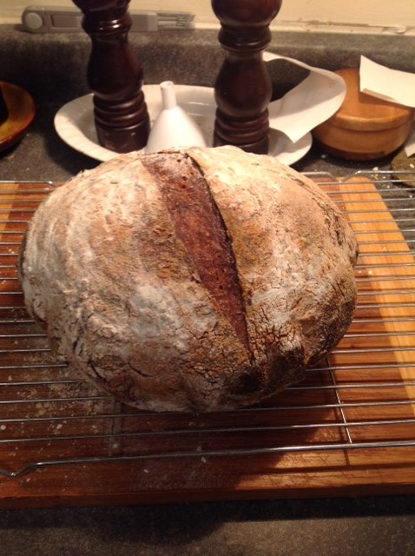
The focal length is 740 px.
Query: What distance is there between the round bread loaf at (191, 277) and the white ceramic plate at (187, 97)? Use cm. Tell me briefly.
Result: roughly 36.1 centimetres
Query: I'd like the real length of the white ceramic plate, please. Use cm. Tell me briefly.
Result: Looks like 27.5 centimetres.
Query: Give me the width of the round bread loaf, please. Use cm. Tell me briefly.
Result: About 23.6 centimetres across.
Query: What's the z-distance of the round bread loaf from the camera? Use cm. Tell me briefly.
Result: Estimated at 51.5 centimetres.
